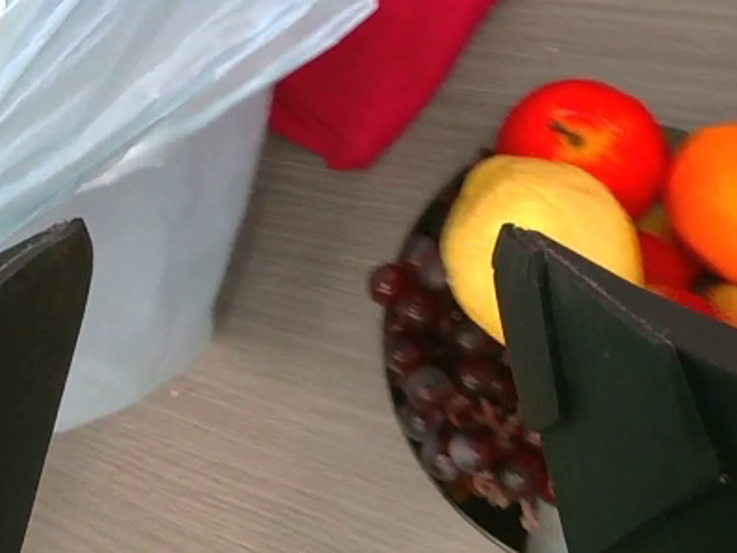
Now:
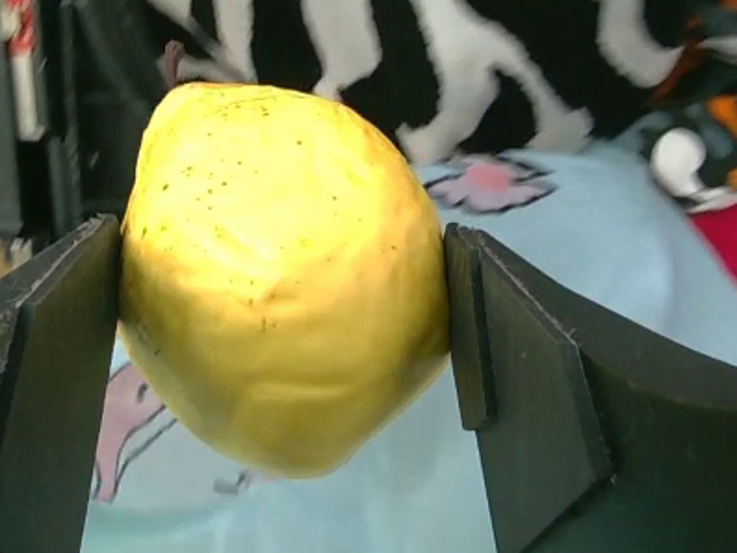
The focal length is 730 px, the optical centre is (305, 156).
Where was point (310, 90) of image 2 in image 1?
out of view
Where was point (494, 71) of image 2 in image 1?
out of view
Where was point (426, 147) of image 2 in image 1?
out of view
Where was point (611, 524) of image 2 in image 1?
on the gripper
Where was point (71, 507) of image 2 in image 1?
on the gripper
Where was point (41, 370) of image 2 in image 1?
on the gripper
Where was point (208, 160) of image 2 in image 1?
out of view
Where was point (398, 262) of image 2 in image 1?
out of view
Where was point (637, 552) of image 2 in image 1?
on the gripper
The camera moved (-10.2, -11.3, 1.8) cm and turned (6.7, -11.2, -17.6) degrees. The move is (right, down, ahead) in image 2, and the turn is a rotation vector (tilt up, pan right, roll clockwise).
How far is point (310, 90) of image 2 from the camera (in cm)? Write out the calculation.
Match in image 1: out of view, so can't triangulate
Estimated depth ~ 48.7 cm
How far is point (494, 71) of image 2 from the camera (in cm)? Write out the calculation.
Match in image 1: out of view, so can't triangulate
Estimated depth ~ 36.2 cm
